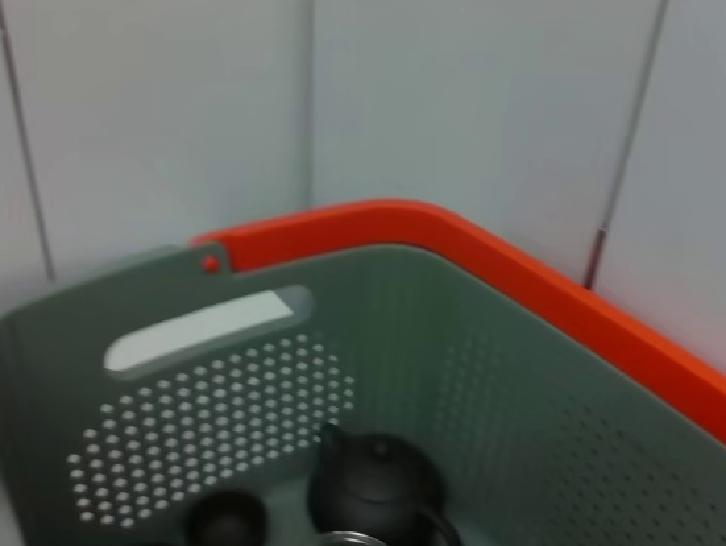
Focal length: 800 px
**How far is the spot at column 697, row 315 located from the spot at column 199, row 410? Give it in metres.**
~0.263 m

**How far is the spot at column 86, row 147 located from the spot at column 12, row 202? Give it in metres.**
~0.072 m

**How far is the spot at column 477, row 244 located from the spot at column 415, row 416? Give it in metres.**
~0.136 m

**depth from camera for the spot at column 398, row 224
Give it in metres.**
Close to 0.447 m.

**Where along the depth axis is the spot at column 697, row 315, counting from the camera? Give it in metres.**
I'd say 0.370 m.

